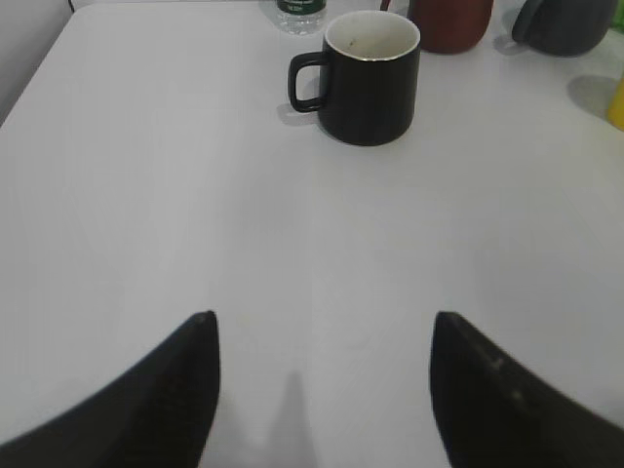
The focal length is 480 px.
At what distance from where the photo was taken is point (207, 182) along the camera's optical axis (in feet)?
1.347

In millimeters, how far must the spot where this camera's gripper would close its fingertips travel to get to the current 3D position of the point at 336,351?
194

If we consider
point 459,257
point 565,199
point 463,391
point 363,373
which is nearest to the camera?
point 463,391

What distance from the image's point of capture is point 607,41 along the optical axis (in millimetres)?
562

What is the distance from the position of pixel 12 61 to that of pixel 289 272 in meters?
0.429

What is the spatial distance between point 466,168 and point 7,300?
14.54 inches

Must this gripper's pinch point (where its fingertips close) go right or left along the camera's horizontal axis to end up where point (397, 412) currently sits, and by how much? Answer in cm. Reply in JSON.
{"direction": "right", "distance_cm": 4.7}

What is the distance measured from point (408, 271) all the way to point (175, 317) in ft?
0.543

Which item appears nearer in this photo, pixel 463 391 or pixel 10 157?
pixel 463 391

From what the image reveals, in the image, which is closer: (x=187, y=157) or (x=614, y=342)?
(x=614, y=342)

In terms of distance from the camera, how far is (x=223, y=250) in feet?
1.187

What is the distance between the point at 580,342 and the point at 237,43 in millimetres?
463

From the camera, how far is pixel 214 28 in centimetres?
58.9

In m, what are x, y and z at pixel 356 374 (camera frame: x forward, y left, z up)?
(0.296, -0.027, -0.097)

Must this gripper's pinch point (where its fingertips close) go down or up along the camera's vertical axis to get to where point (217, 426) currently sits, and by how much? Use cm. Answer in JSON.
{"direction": "down", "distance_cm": 8.5}

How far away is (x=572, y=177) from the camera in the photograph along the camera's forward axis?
41.0cm

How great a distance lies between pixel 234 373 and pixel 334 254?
0.112 meters

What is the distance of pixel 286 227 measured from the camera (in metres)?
0.376

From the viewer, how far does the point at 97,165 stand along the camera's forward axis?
0.426 metres

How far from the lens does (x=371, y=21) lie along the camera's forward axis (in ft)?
1.415

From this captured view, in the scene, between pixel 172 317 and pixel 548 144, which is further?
pixel 548 144

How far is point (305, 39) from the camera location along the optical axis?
0.570 metres

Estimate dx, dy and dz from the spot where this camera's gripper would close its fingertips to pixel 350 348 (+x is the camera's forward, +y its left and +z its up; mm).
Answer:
(187, -22, -49)

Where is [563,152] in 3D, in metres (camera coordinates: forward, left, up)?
(0.432, -0.224, 0.058)

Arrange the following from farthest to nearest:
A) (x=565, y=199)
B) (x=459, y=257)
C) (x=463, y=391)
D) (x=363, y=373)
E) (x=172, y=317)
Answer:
(x=565, y=199) → (x=459, y=257) → (x=172, y=317) → (x=363, y=373) → (x=463, y=391)

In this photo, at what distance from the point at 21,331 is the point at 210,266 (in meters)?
0.127

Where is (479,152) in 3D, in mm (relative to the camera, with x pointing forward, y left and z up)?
(433, -150, 58)
